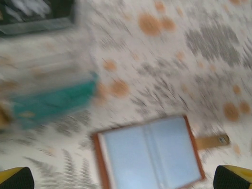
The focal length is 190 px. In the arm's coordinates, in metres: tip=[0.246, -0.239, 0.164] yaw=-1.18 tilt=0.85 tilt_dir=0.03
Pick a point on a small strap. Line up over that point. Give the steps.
Small strap: pixel (211, 141)
Going straight down, the gripper lands at: (77, 172)
Gap right in the picture ≈ 0.213 m
Gap up in the picture ≈ 0.043 m
Picture right, in the arm's axes = (cos(yaw), sin(yaw)) = (cos(-1.18), sin(-1.18)) = (0.381, -0.925)
Picture up, in the arm's axes = (-sin(yaw), cos(yaw)) = (0.925, 0.381)
Move = gap right · picture right + gap up · picture up = 0.213 · (0.381, -0.925) + 0.043 · (0.925, 0.381) = (0.121, -0.181) m
Goal = tip + move = (0.246, -0.239) + (0.121, -0.181) = (0.367, -0.420) m
Distance to move = √(0.121² + (-0.181)²) = 0.218 m
Lined up before the move (within 0.02 m)? 0.218 ≥ 0.02, so no
